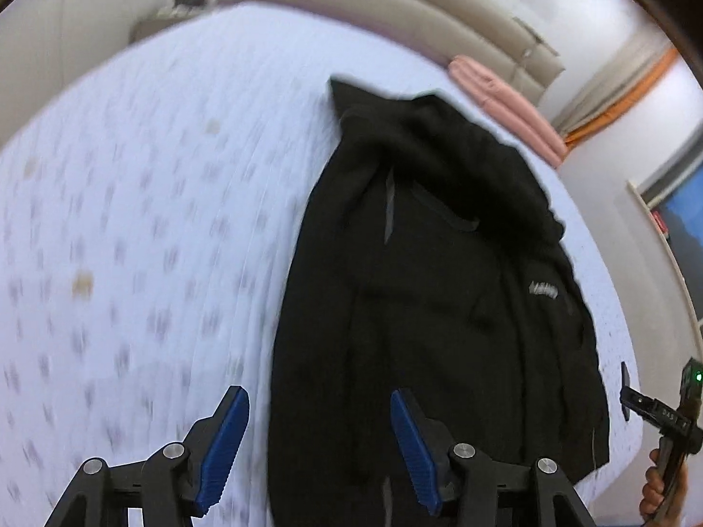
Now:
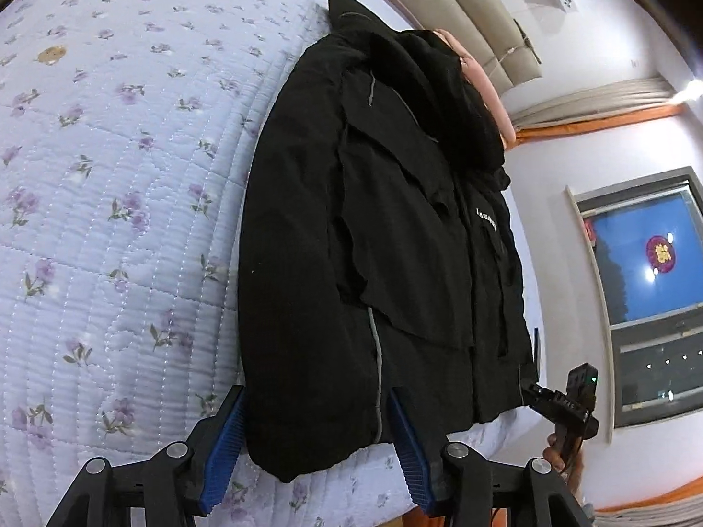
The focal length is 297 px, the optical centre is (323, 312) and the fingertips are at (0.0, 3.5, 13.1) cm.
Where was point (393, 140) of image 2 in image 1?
[417, 269]
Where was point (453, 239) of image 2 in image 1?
[497, 347]
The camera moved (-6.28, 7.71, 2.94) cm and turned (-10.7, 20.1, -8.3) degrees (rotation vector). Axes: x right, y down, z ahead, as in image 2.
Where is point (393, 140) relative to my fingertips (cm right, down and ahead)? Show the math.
In image 1: (417, 269)
Lens distortion: too large to triangulate
Estimated depth ≈ 22.8 cm
Right of the camera ≈ 6.2 cm
Down from the camera ≈ -15.5 cm
Offset = (right, down, depth) − fingertips = (6.2, -15.5, 22.8) − (0.0, 3.5, 13.1) = (6.2, -19.0, 9.7) cm
Would the fingertips close on that exact spot? no
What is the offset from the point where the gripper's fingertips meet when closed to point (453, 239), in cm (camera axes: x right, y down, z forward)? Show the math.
In image 1: (497, 347)
Lens distortion: too large to triangulate
Estimated depth ≈ 28.6 cm
Right of the camera ≈ 13.8 cm
Down from the camera ≈ -7.8 cm
Offset = (right, down, depth) − fingertips = (13.8, -7.8, 28.6) − (0.0, 3.5, 13.1) = (13.8, -11.3, 15.5) cm
Would the fingertips close on that exact spot? no
